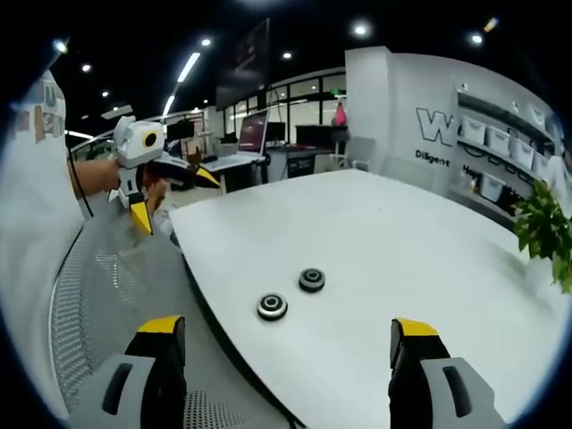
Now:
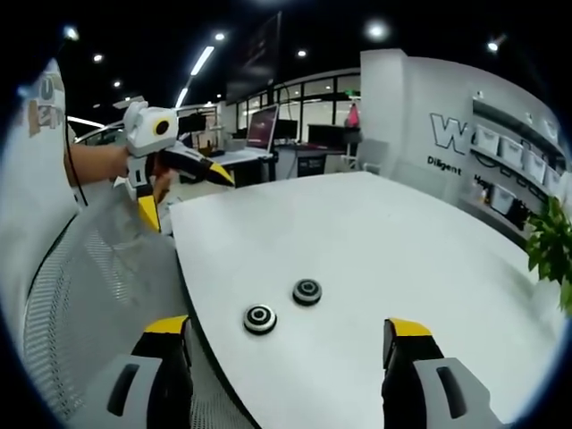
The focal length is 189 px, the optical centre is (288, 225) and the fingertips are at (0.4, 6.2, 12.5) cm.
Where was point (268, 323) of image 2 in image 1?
[280, 310]
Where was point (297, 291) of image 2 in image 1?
[303, 279]
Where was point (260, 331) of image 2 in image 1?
[273, 317]
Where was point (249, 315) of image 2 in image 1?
[263, 302]
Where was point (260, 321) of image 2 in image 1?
[273, 308]
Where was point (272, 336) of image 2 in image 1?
[284, 321]
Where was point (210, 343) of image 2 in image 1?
[227, 332]
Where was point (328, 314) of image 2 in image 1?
[333, 299]
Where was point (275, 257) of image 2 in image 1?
[278, 252]
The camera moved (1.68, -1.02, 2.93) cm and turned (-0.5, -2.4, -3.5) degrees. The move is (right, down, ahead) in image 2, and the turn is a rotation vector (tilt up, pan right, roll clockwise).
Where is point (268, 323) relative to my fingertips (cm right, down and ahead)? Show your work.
Same point in image 1: (280, 310)
Lens distortion: too large to triangulate
Depth by eye ~ 21.0 cm
Right of the camera ~ -2.5 cm
Down from the camera ~ 12.1 cm
Offset = (right, down, depth) - fingertips = (-2.5, 12.1, 21.0) - (0.4, 6.2, 12.5) = (-2.9, 5.9, 8.5) cm
Between the fingers? no
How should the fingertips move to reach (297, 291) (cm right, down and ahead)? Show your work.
Same point in image 1: (303, 279)
Lens distortion: small
Corrected for the turn = (303, 279) rotated by (0.5, 2.4, 3.5) degrees = (308, 278)
Parallax in y = 278 - 291 = -13 px
Pixels from centre = 278 - 225 = 53 px
Depth = (focal length * move down - pixels from centre * move ahead) / parallax = (189 * (-1.02) - 53 * 2.93) / (-13) = (-192.78 - 155.29) / (-13) = -348.07 / (-13) = 26.8 cm
Right of the camera ~ 1.3 cm
Down from the camera ~ 9.8 cm
Offset = (right, down, depth) - fingertips = (1.3, 9.8, 26.8) - (0.4, 6.2, 12.5) = (0.9, 3.6, 14.3) cm
Between the fingers? no
